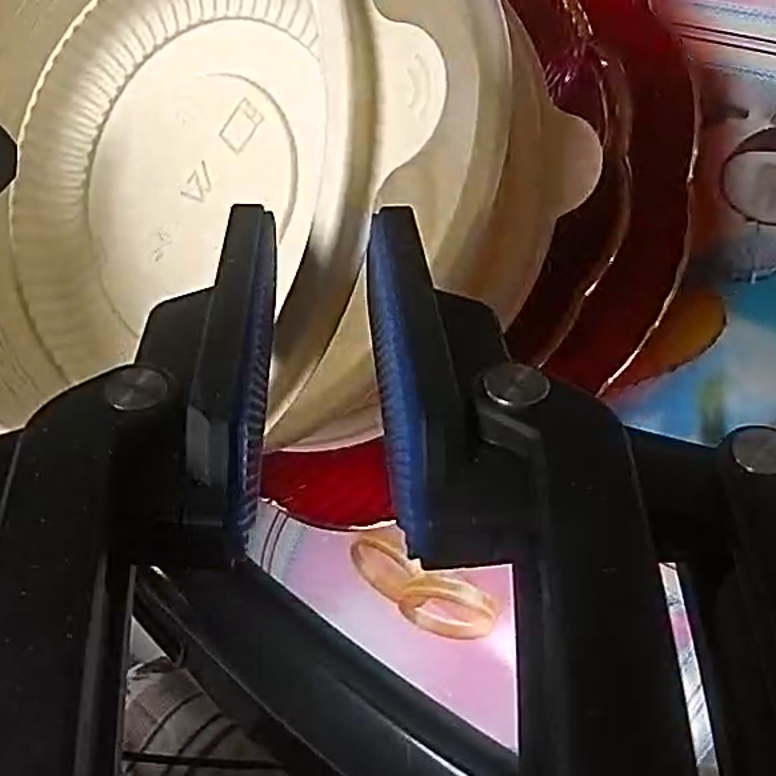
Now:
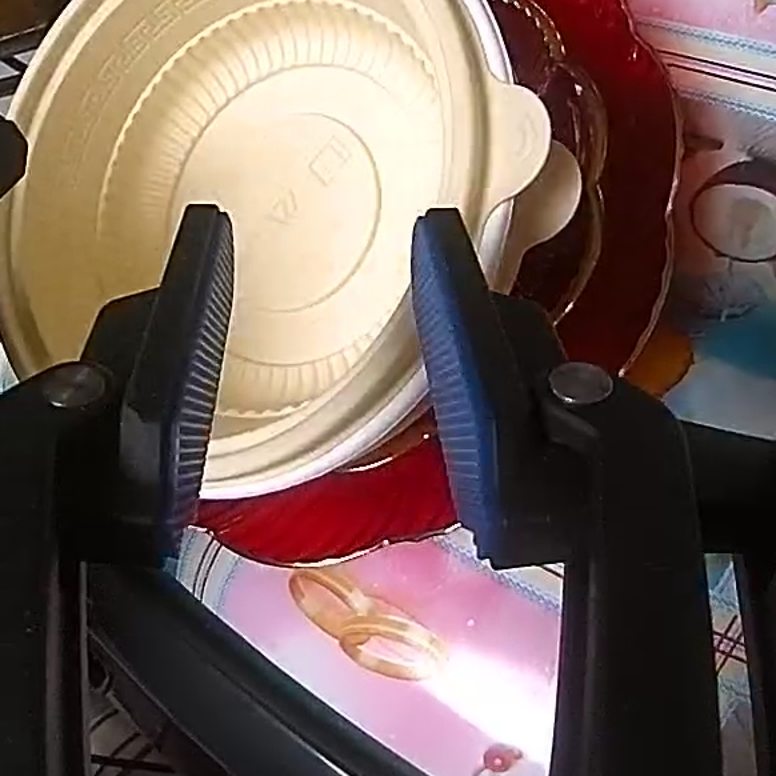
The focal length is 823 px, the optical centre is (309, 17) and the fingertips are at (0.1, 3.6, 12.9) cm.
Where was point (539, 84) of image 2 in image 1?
[566, 63]
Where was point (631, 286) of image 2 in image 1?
[658, 253]
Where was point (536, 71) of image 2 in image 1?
[564, 51]
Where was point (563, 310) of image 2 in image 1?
[595, 277]
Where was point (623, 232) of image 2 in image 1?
[650, 201]
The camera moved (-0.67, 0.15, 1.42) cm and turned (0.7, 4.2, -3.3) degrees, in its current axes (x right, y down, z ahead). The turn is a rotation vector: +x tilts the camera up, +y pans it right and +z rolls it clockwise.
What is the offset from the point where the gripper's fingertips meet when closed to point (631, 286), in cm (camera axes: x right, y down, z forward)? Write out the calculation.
In image 1: (658, 253)
Lens distortion: large, but it has little effect on this depth
With the camera's turn undone = (658, 253) rotated by (-0.7, -4.2, 3.3) degrees = (576, 275)
Disparity in x = 576 - 631 = -55 px
Pixels from centre = 576 - 309 = 267 px
Depth = (focal length * move right - pixels from centre * move ahead) / disparity = (823 * (-0.67) - 267 * 1.42) / (-55) = (-551.41 - 379.14) / (-55) = -930.55 / (-55) = 16.9 cm
Right of the camera: about 7.3 cm
Down from the camera: about 6.1 cm
Offset = (right, down, depth) - fingertips = (7.3, 6.1, 16.9) - (0.1, 3.6, 12.9) = (7.2, 2.5, 4.0) cm
Is that point where the fingertips would close? no
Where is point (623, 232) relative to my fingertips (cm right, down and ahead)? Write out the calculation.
In image 1: (650, 201)
Lens distortion: large, but it has little effect on this depth
With the camera's turn undone = (650, 201) rotated by (-0.7, -4.2, 3.3) degrees = (571, 224)
Disparity in x = 571 - 623 = -52 px
Pixels from centre = 571 - 309 = 262 px
Depth = (focal length * move right - pixels from centre * move ahead) / disparity = (823 * (-0.67) - 262 * 1.42) / (-52) = (-551.41 - 372.04) / (-52) = -923.45 / (-52) = 17.8 cm
Right of the camera: about 7.4 cm
Down from the camera: about 5.0 cm
Offset = (right, down, depth) - fingertips = (7.4, 5.0, 17.8) - (0.1, 3.6, 12.9) = (7.3, 1.4, 4.9) cm
Is that point where the fingertips would close? no
